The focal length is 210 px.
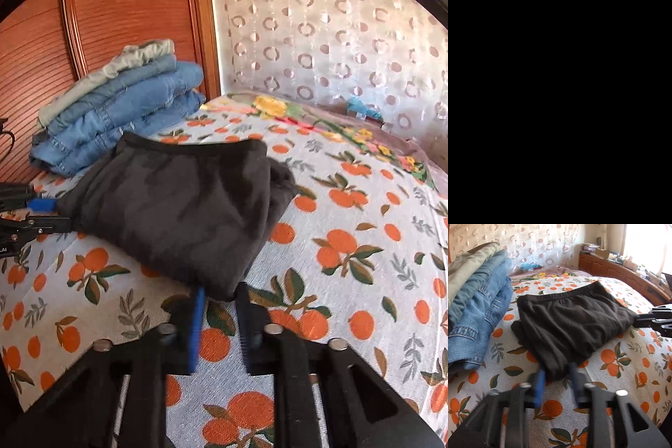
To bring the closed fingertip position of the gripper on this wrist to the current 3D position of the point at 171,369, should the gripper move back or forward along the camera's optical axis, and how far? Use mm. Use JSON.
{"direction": "back", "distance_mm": 66}

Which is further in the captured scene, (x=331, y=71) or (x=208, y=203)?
(x=331, y=71)

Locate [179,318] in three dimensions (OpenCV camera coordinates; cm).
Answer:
(-2.0, 4.1, 8.6)

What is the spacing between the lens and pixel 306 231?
6.42 inches

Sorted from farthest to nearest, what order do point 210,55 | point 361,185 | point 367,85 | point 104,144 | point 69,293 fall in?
1. point 210,55
2. point 367,85
3. point 104,144
4. point 361,185
5. point 69,293

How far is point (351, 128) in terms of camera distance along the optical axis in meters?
0.882

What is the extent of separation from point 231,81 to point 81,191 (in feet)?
7.199

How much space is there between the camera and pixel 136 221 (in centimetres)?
14.5

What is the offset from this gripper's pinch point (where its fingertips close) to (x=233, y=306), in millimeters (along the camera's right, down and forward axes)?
(8, 10, 1)

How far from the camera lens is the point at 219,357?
0.107m

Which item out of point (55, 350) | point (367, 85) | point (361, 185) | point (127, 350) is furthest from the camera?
point (367, 85)

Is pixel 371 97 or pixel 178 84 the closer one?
pixel 178 84

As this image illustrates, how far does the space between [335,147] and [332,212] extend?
0.133 meters

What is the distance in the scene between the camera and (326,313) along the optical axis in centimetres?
11.9

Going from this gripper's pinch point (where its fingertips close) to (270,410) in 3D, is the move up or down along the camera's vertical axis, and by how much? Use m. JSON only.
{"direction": "down", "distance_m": 0.060}

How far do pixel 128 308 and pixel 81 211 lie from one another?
0.105m

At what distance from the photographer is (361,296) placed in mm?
122

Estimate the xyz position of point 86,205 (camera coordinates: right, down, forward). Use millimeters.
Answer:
(-125, -18, 166)

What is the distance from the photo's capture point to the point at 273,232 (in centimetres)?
16.5

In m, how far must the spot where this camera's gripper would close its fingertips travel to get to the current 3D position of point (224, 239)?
0.034

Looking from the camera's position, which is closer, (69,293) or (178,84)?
(69,293)

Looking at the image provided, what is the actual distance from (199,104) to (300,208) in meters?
0.280

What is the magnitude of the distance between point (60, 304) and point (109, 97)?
0.257m

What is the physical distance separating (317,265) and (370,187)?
0.131 m

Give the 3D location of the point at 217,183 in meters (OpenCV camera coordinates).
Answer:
(-0.005, -0.031, 0.161)

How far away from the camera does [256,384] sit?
9.5cm

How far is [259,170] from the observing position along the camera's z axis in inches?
6.35
